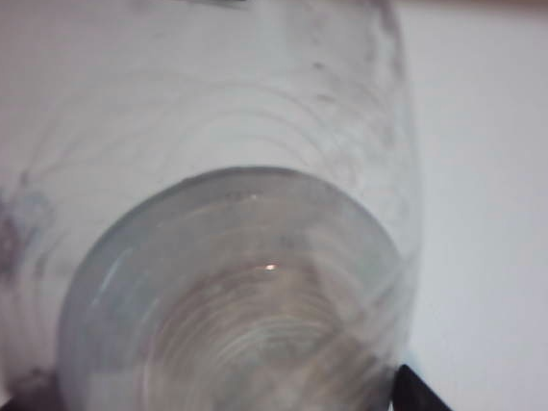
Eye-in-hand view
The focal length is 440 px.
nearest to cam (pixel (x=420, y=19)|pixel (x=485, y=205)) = pixel (x=485, y=205)
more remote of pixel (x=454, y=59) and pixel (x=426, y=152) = pixel (x=454, y=59)
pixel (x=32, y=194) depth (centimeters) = 31.4
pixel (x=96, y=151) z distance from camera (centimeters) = 32.7
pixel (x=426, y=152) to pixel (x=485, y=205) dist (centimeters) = 5.0
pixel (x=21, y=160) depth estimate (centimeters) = 33.3
